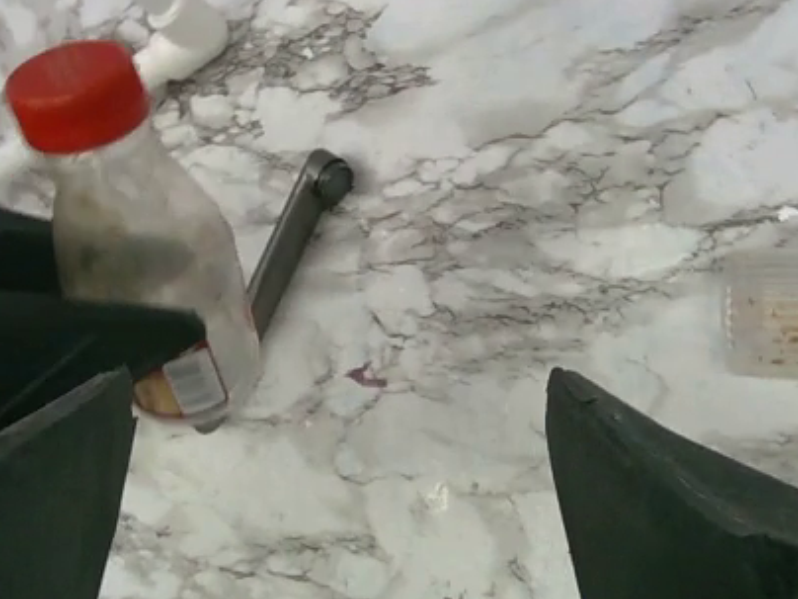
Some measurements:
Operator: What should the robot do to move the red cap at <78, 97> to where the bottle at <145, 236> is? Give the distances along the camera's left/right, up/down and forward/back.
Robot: 0.011 m to the right / 0.038 m down / 0.032 m forward
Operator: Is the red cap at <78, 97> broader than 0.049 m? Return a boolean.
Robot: false
